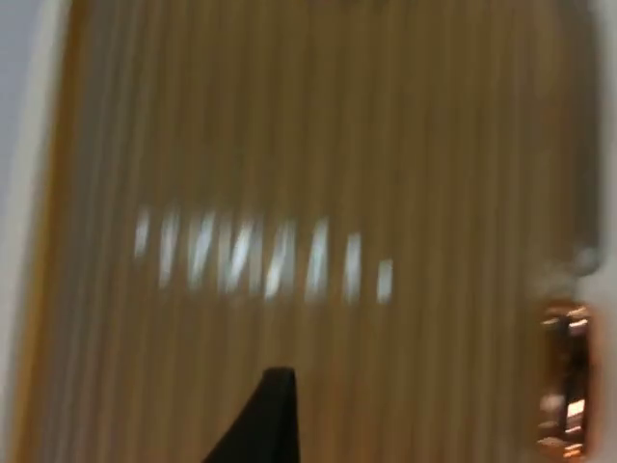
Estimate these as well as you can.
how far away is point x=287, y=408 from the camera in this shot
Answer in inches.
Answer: 3.9 in
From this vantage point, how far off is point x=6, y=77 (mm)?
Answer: 220 mm
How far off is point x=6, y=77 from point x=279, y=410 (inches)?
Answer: 7.3 in
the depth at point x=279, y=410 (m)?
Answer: 0.097 m
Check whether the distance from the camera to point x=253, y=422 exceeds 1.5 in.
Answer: yep
